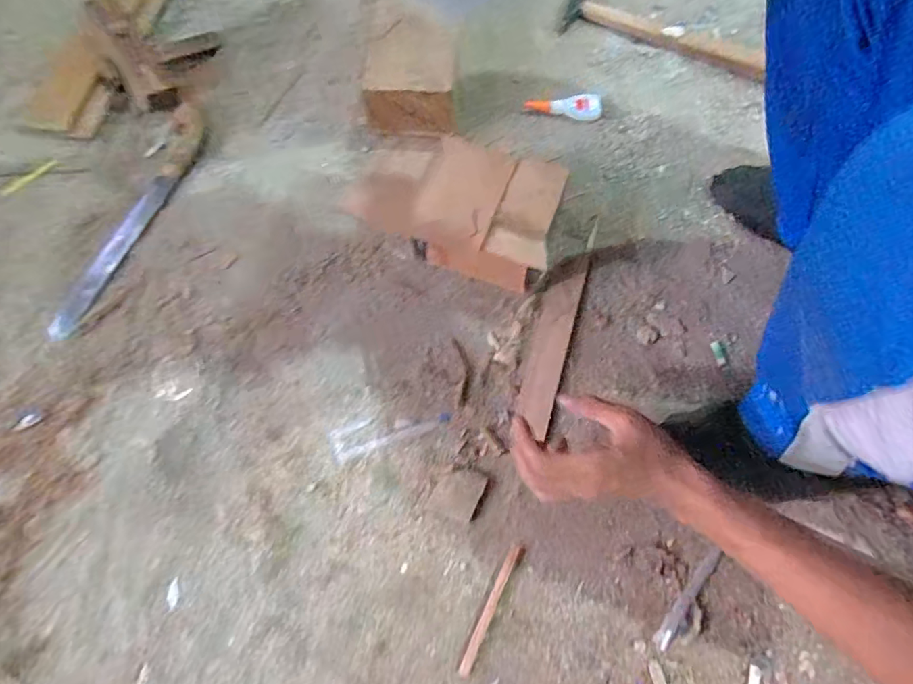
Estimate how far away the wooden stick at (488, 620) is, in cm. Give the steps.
Edge pixels: (517, 546), (460, 677)
Actual span ≈ 13.6 cm
Span in pixels = sqrt((517 - 460)^2 + (677 - 546)^2) = 143 px
Focal length ≈ 500 px
Distance from the camera = focal length * actual span / span in pixels = 500 * 13.6 / 143 = 47.6 cm
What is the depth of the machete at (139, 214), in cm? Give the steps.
Edge pixels: (200, 109), (66, 339)
Actual span ≈ 33.5 cm
Span in pixels = sqrt((200 - 66)^2 + (339 - 109)^2) = 266 px
Distance from the camera = focal length * actual span / span in pixels = 500 * 33.5 / 266 = 63.0 cm
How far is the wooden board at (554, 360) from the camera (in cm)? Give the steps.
Edge pixels: (583, 259), (536, 439)
Actual span ≈ 21.3 cm
Span in pixels = sqrt((583 - 536)^2 + (439 - 259)^2) = 186 px
Distance from the camera = focal length * actual span / span in pixels = 500 * 21.3 / 186 = 57.3 cm
